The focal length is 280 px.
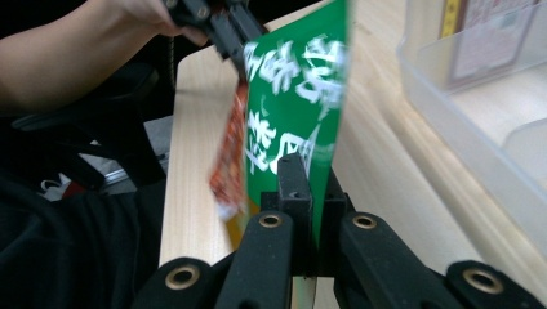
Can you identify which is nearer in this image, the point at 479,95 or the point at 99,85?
the point at 479,95

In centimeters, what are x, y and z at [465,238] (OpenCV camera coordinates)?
(12.4, 5.5, 17.9)

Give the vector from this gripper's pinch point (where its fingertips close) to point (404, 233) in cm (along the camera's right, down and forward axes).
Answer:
(8.2, 4.8, 8.0)

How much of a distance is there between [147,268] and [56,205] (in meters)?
0.133

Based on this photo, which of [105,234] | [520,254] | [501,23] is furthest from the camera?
[105,234]

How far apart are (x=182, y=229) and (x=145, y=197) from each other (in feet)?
0.565

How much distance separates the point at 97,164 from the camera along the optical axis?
1.518 metres

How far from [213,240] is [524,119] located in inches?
10.63

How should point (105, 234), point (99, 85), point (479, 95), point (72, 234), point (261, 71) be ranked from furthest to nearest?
point (99, 85)
point (105, 234)
point (72, 234)
point (479, 95)
point (261, 71)

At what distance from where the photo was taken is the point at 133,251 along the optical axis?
30.7 centimetres

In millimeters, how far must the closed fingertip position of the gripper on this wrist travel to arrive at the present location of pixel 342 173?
139

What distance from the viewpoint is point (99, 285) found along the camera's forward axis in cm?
27.0

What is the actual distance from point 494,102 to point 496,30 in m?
0.060

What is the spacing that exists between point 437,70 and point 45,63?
41.8cm

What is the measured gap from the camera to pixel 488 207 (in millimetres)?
187

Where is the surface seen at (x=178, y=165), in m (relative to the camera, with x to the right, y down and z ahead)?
(-0.106, 0.012, 0.313)

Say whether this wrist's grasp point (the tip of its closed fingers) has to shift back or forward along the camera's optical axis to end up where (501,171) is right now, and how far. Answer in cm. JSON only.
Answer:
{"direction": "forward", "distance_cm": 4.9}

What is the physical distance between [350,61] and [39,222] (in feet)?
1.240

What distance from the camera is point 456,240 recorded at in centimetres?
18.0

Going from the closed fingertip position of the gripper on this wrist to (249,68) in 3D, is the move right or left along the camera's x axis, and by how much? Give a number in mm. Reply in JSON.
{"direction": "left", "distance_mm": 21}

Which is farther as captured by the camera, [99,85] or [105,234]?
[99,85]

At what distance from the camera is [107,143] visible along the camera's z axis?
0.453m

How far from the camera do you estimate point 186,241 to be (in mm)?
242

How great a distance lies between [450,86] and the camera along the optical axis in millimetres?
252

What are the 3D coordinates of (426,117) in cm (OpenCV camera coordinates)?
(13.3, -3.2, 24.3)

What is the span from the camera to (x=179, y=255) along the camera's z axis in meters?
0.235

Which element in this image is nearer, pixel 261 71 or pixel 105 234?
pixel 261 71
